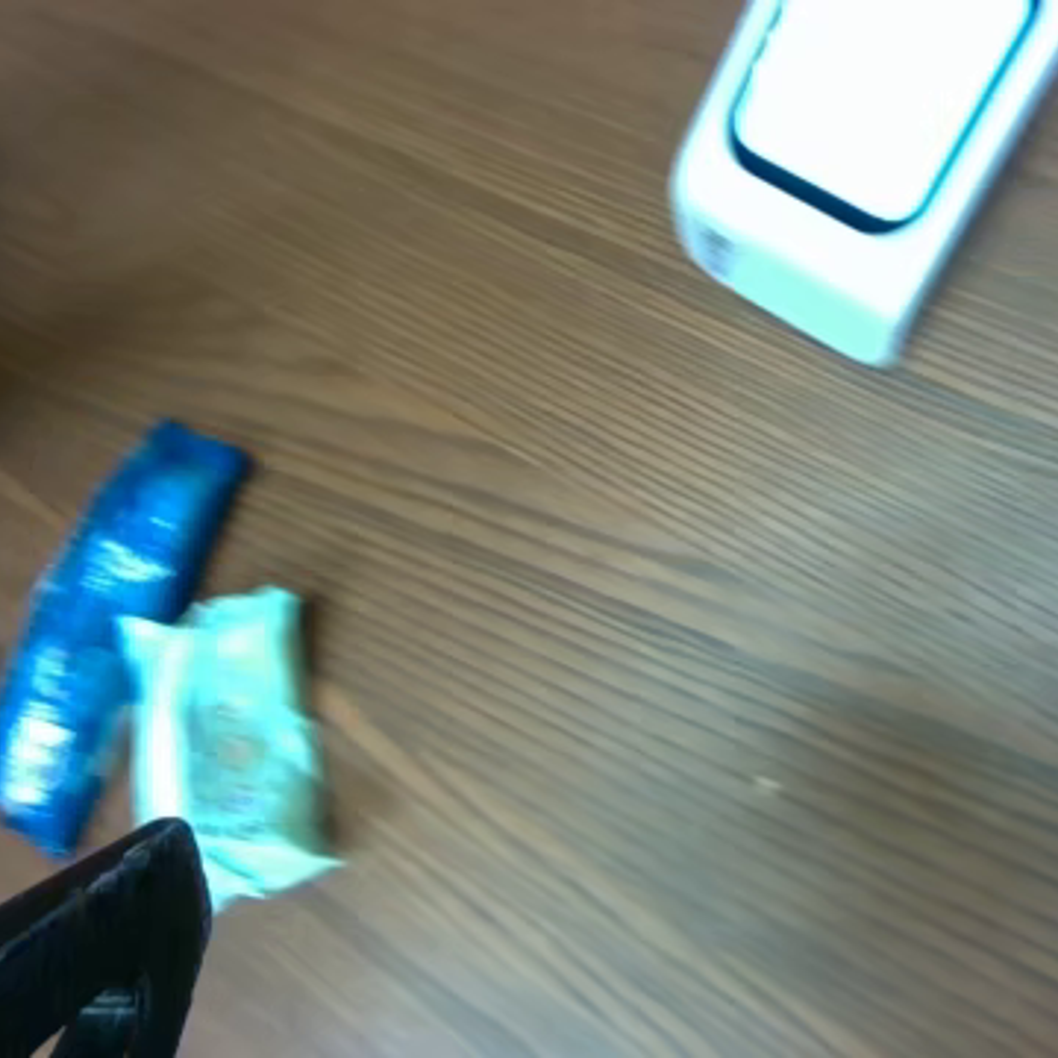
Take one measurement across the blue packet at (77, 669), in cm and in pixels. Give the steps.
Actual size ≈ 18.3 cm
Opposite edges: (6, 823), (190, 429)
Apparent size = √((190 - 6)² + (823 - 429)²) = 435 px
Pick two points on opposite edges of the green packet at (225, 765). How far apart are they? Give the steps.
Actual size ≈ 11.1 cm
Opposite edges: (202, 604), (245, 894)
Apparent size = √((245 - 202)² + (894 - 604)²) = 293 px
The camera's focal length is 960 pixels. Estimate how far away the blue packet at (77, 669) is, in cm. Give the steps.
Distance = focal length × actual size / apparent size = 960 × 18.3 / 435 = 40.4 cm
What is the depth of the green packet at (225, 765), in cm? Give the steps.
Distance = focal length × actual size / apparent size = 960 × 11.1 / 293 = 36.4 cm
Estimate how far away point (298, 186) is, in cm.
42.2
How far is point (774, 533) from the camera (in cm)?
35.2
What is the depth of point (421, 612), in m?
0.385
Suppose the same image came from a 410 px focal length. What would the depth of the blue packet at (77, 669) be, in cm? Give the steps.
Distance = focal length × actual size / apparent size = 410 × 18.3 / 435 = 17.2 cm
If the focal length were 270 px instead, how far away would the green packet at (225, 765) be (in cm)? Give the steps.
Distance = focal length × actual size / apparent size = 270 × 11.1 / 293 = 10.2 cm
